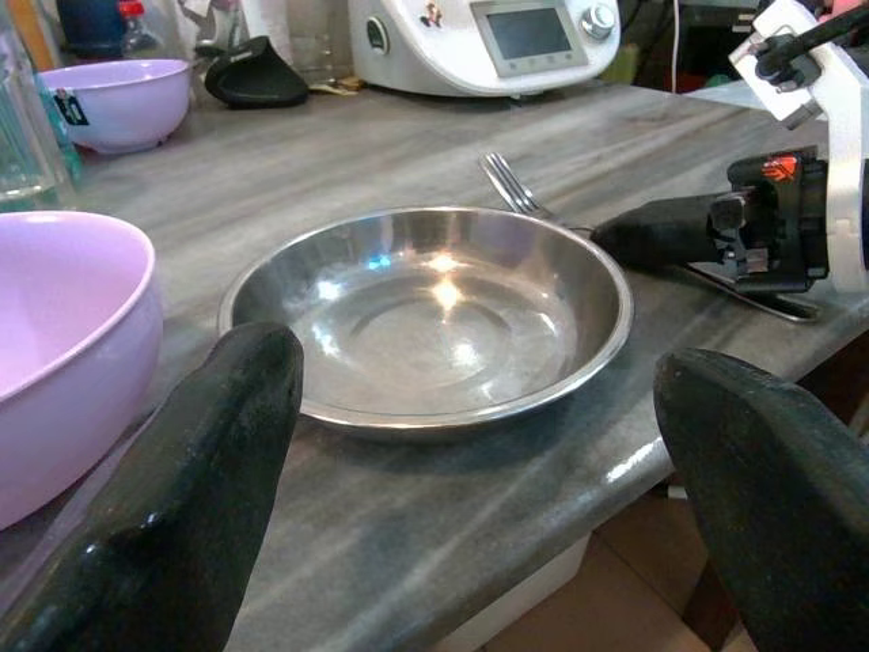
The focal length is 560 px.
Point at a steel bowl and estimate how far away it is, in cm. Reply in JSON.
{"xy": [441, 322], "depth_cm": 25.3}
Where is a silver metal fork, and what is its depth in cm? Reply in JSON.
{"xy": [789, 309], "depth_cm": 25.0}
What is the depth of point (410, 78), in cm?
58.4
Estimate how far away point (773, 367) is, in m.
0.220
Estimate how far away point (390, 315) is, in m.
0.257
